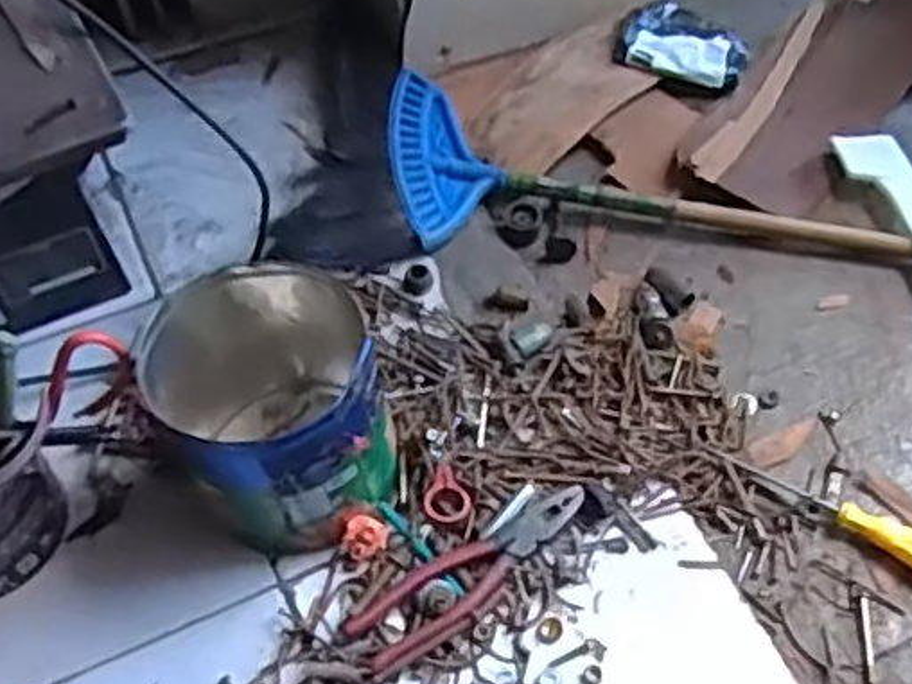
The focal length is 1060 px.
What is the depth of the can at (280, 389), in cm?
74.2
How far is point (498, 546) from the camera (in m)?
0.751
